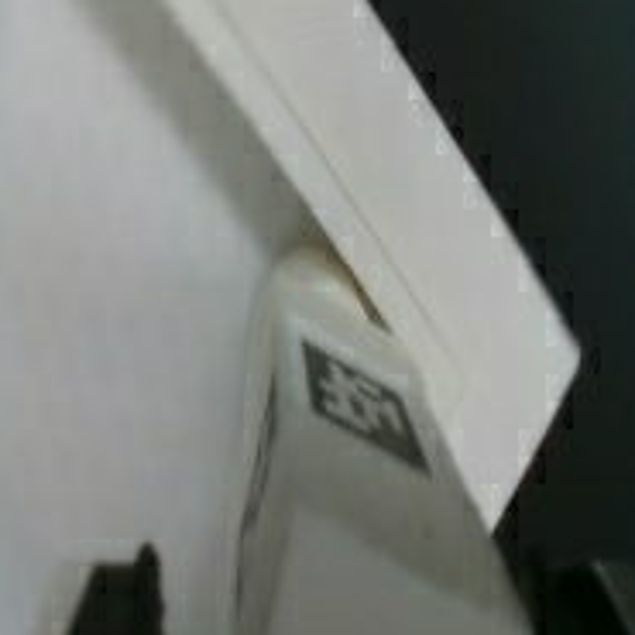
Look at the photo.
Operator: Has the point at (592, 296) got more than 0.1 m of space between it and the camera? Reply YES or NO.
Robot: YES.
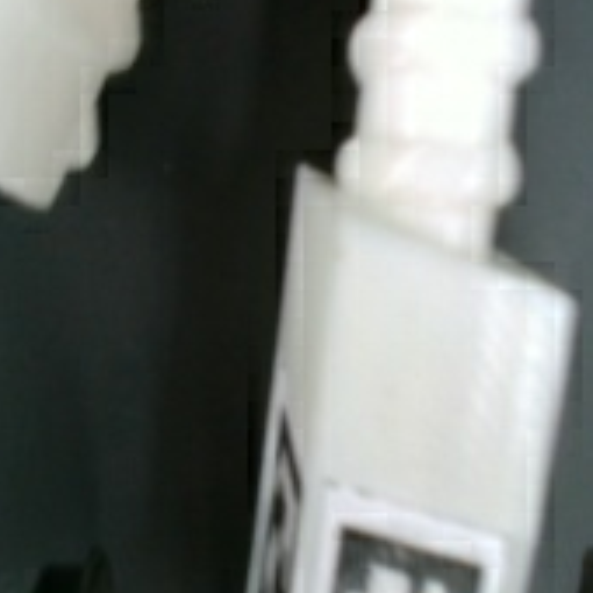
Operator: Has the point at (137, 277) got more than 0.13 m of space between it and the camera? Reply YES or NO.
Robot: NO.
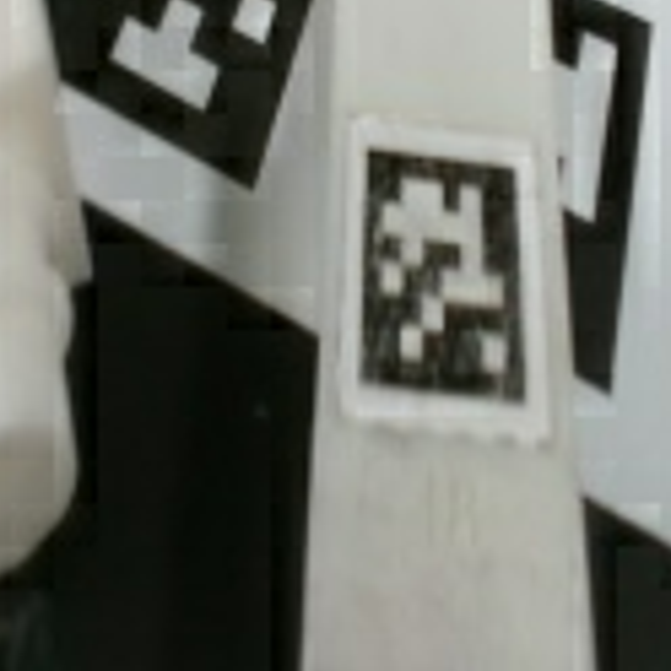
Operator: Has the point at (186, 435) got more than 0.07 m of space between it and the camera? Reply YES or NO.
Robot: YES.
